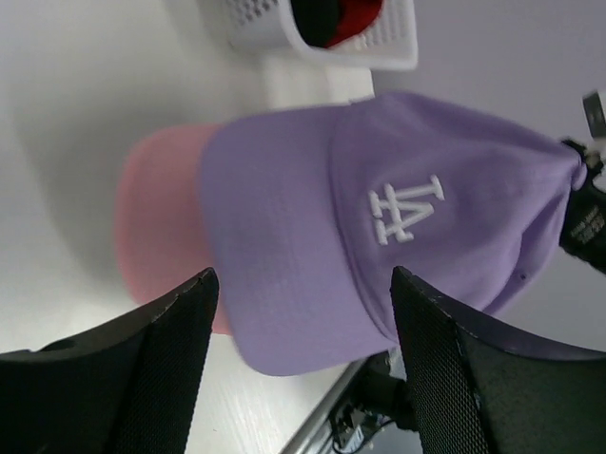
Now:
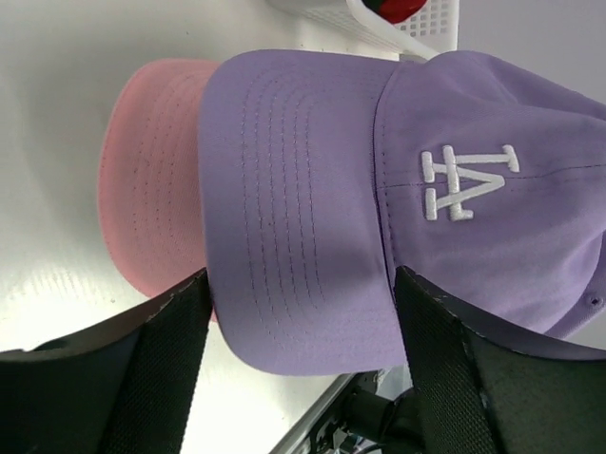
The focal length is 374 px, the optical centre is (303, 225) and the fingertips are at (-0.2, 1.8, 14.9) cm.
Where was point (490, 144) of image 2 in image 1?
[420, 178]
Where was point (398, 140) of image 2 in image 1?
[349, 185]
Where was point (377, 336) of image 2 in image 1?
[356, 335]
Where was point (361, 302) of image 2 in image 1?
[340, 311]
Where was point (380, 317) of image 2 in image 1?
[356, 320]
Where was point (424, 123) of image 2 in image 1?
[368, 168]
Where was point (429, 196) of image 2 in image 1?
[379, 226]
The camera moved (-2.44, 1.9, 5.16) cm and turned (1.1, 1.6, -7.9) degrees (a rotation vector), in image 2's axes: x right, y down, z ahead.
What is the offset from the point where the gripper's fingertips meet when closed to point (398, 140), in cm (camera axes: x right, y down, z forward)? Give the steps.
In image 1: (349, 185)
Lens distortion: small
Without the rotation = (349, 185) rotated by (-1.1, -1.6, 7.9) degrees = (343, 198)
Parallax in y = 198 − 140 = 58 px
Pixels from centre = 198 − 225 = -27 px
Depth = (focal length × move down − pixels from centre × move ahead) ÷ parallax = (374 × 1.9 − (-27) × 5.16) ÷ 58 = (710.6 − (-139.32)) ÷ 58 = 849.92 ÷ 58 = 14.7 cm
Right of the camera = (x − centre x) × depth ÷ focal length = (398 − 303) × 14.7 ÷ 374 = 3.7 cm
Down from the camera = (y − centre y) × depth ÷ focal length = (140 − 225) × 14.7 ÷ 374 = -3.3 cm
Offset = (right, down, depth) − fingertips = (3.7, -3.3, 14.7) − (-0.2, 1.8, 14.9) = (3.9, -5.1, -0.2) cm
Between the fingers? no
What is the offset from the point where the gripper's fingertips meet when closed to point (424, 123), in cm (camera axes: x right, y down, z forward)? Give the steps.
In image 1: (368, 168)
Lens distortion: small
Without the rotation = (368, 168) rotated by (-1.1, -1.6, 7.9) degrees = (364, 184)
Parallax in y = 184 − 123 = 61 px
Pixels from centre = 184 − 225 = -41 px
Depth = (focal length × move down − pixels from centre × move ahead) ÷ parallax = (374 × 1.9 − (-41) × 5.16) ÷ 61 = (710.6 − (-211.56)) ÷ 61 = 922.16 ÷ 61 = 15.1 cm
Right of the camera = (x − centre x) × depth ÷ focal length = (424 − 303) × 15.1 ÷ 374 = 4.9 cm
Down from the camera = (y − centre y) × depth ÷ focal length = (123 − 225) × 15.1 ÷ 374 = -4.1 cm
Offset = (right, down, depth) − fingertips = (4.9, -4.1, 15.1) − (-0.2, 1.8, 14.9) = (5.1, -5.9, 0.2) cm
Between the fingers? no
